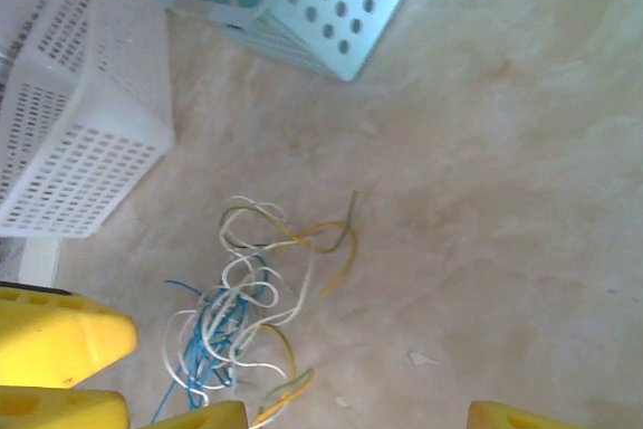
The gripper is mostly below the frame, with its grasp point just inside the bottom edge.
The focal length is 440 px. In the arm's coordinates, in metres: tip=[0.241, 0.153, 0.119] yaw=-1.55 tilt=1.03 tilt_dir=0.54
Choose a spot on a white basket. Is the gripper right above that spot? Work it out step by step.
White basket: pixel (85, 112)
Going straight down, the gripper lands at: (531, 427)
Offset right in the picture ≈ -0.291 m
Offset up in the picture ≈ 0.245 m
Picture right, in the arm's axes = (cos(yaw), sin(yaw)) = (cos(-1.55), sin(-1.55)) = (0.021, -1.000)
Picture up, in the arm's axes = (-sin(yaw), cos(yaw)) = (1.000, 0.021)
Move = offset right · picture right + offset up · picture up = -0.291 · (0.021, -1.000) + 0.245 · (1.000, 0.021) = (0.239, 0.296) m
New position = tip + move = (0.241, 0.153) + (0.239, 0.296) = (0.480, 0.449) m
Length of the move = √(0.239² + 0.296²) = 0.380 m
Lined up (within 0.02 m)? 0.380 ≥ 0.02, so no
